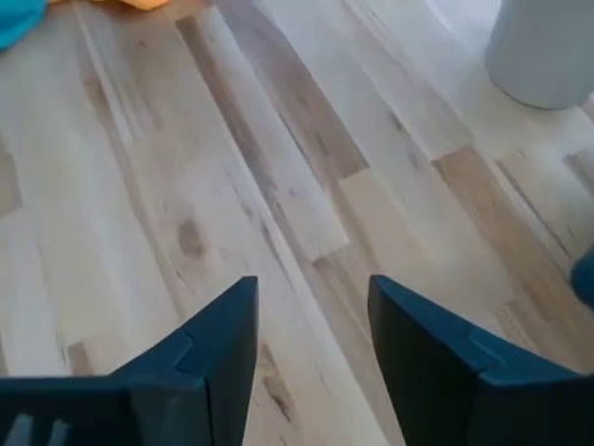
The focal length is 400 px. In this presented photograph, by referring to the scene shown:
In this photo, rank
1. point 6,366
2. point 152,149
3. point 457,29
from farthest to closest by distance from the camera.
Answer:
point 457,29 > point 152,149 > point 6,366

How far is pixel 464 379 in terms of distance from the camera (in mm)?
62

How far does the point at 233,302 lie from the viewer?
8.5 centimetres

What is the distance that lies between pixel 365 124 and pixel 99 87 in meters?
0.25

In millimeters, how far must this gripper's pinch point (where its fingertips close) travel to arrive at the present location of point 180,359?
54

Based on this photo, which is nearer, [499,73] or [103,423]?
[103,423]

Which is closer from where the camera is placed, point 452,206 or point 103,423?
point 103,423

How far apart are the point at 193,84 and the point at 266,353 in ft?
0.81

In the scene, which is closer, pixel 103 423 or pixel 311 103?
pixel 103 423

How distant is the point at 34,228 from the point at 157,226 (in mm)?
103

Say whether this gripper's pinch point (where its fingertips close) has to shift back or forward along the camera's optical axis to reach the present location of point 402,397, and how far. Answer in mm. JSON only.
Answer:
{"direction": "back", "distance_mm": 24}

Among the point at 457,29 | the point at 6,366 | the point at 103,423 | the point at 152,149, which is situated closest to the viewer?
the point at 103,423

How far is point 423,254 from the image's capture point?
0.30m

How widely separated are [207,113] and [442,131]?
202mm

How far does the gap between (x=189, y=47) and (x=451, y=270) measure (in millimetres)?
308

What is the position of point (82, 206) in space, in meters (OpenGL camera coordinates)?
(-0.176, 0.014, -0.318)

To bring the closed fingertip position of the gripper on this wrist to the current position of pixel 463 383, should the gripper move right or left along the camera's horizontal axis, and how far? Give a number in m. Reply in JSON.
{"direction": "right", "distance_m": 0.021}

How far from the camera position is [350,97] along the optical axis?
357 millimetres

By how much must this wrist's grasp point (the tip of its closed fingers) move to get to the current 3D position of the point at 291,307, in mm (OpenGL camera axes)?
(-9, -42, -177)

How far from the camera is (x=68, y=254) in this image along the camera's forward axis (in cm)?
30.2

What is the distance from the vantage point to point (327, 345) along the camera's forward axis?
277mm

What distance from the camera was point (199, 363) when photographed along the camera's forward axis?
0.197 feet

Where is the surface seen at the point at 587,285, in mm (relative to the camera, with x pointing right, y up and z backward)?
(194, -42, -276)

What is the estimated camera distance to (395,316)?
0.286ft

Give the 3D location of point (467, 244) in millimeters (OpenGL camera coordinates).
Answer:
(126, -16, -304)

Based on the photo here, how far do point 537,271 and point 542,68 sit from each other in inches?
6.08

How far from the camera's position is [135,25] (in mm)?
394
